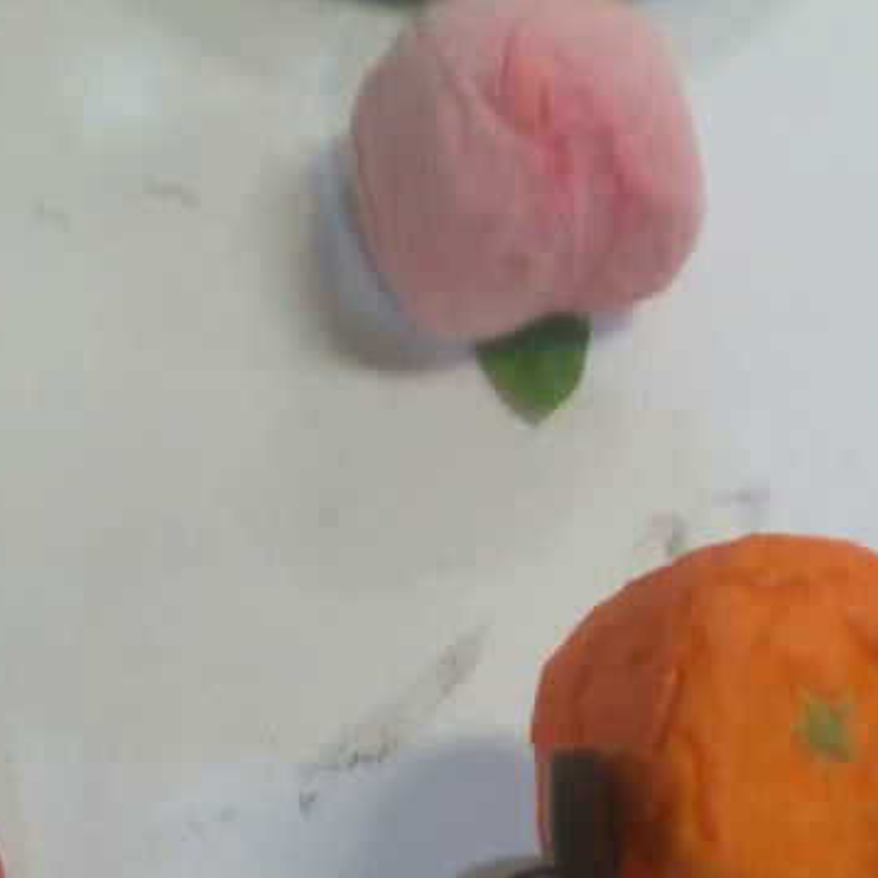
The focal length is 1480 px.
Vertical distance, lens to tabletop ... 0.29 meters
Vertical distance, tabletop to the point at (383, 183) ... 0.04 meters
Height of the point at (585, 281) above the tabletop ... 0.03 meters
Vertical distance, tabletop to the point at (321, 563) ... 0.00 meters
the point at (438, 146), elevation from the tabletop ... 0.05 meters
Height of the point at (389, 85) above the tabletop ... 0.04 meters
